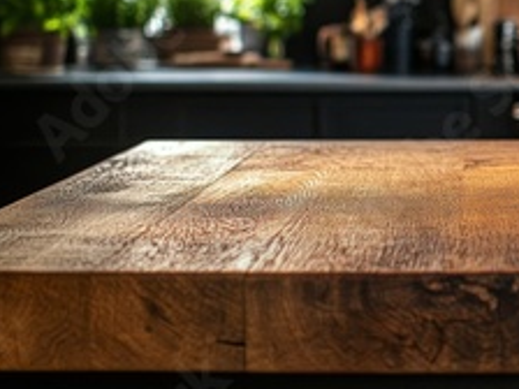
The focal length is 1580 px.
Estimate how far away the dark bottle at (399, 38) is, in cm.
660.5
